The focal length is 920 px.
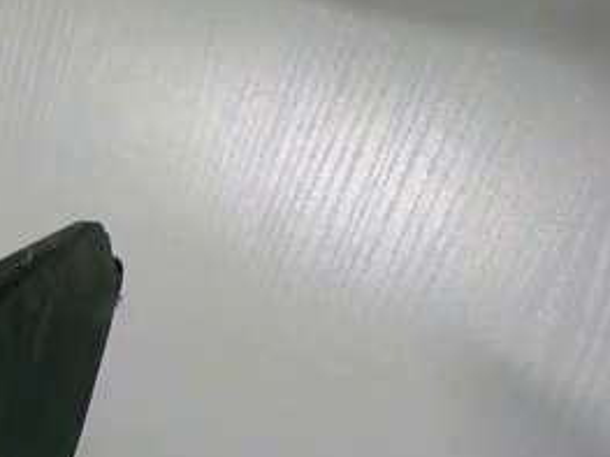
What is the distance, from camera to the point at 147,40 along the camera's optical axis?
0.907ft

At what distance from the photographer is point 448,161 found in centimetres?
22.9

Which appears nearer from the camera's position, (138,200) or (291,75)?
(291,75)

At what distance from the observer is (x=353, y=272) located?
9.99 inches

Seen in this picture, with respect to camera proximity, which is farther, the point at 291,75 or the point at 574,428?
the point at 291,75

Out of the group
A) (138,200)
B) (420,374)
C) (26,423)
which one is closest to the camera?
(26,423)

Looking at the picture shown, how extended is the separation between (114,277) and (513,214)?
4.22 inches

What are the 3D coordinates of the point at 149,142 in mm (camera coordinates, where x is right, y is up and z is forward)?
(-47, 27, 285)

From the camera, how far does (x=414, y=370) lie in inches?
9.84

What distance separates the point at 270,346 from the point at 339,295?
0.031 meters

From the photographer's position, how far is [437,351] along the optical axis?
0.245 m

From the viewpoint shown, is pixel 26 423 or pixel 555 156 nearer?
pixel 26 423

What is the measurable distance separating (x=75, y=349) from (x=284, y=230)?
5.23 inches

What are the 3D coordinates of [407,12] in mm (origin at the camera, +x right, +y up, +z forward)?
(26, 55, 226)

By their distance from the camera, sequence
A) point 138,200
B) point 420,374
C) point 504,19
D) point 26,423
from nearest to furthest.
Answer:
point 26,423
point 504,19
point 420,374
point 138,200

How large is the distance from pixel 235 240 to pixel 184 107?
0.138 ft

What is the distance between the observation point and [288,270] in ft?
0.874

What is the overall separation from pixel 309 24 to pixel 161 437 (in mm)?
148

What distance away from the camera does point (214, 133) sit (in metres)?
0.270

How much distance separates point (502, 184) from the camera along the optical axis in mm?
222

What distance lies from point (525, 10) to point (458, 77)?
2.4 centimetres

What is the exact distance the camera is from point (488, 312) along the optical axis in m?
0.233

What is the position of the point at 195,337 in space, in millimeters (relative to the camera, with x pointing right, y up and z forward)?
(-33, -33, 293)
